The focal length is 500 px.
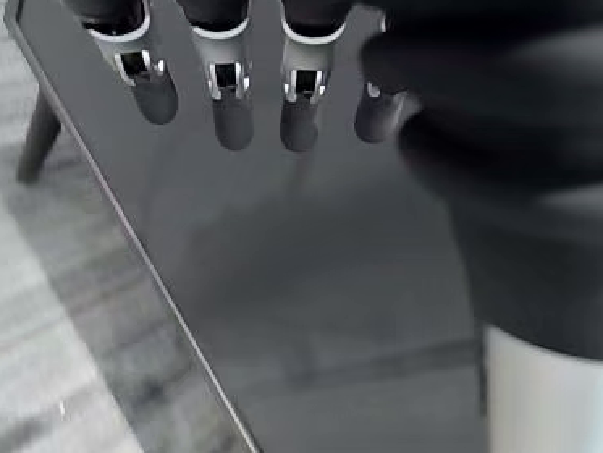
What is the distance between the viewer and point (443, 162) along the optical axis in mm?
61

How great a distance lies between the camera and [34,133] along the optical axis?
0.511 meters

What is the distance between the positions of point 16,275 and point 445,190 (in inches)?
23.21

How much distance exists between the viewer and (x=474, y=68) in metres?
0.050

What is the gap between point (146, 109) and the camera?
0.161 metres

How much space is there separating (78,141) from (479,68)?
0.407 m

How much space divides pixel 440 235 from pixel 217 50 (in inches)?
5.35

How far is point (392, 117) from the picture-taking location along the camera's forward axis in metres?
0.146

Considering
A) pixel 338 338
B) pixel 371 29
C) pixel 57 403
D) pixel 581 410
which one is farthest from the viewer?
pixel 57 403

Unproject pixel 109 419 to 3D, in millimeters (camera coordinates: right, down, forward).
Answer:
(-218, 221, 558)

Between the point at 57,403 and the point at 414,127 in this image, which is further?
the point at 57,403

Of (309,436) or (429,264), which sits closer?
(429,264)

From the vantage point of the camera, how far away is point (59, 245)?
58.0cm

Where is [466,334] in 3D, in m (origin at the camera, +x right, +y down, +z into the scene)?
(0.077, 0.050, 0.236)

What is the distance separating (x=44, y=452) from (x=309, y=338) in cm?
38.5

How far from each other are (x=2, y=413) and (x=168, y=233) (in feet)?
1.025

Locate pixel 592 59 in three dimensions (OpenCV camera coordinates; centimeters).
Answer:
(2.5, -1.4, 4.3)

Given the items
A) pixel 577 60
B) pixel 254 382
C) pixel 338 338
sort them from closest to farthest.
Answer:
pixel 577 60 → pixel 338 338 → pixel 254 382

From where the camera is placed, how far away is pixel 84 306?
0.576 metres

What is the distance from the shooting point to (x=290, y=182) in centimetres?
27.2

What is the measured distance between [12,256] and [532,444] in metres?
0.593

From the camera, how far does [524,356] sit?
66mm

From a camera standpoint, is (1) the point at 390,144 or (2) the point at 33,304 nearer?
(1) the point at 390,144
